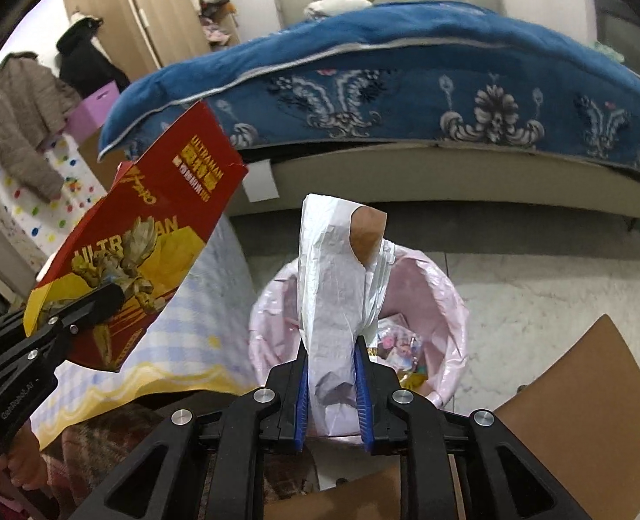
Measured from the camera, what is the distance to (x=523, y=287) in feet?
1.767

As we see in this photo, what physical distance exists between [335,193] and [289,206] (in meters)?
0.129

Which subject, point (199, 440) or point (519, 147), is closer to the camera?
point (199, 440)

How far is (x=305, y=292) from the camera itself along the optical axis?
115 millimetres

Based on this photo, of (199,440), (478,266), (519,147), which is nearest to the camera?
(199,440)

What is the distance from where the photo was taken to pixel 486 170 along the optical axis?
50.0cm

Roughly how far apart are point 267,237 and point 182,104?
511 mm

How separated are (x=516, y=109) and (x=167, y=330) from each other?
61.9 centimetres

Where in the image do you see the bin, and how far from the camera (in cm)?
[448, 313], 29.2 cm

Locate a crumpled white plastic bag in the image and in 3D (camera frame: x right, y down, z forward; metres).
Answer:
(336,279), at (0.007, 0.008, 0.119)

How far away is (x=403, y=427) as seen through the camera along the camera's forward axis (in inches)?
2.48

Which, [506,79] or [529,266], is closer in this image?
[506,79]

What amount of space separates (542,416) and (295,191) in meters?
0.646

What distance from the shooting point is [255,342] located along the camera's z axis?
0.315m

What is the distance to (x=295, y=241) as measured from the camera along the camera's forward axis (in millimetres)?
826

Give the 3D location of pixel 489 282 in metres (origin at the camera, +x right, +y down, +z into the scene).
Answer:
(0.425, 0.049, 0.577)

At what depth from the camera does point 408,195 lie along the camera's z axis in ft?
2.004

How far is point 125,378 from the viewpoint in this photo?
0.158 m

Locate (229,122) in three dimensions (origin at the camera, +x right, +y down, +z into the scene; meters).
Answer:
(-0.192, -0.291, 0.491)

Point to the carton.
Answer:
(144, 261)
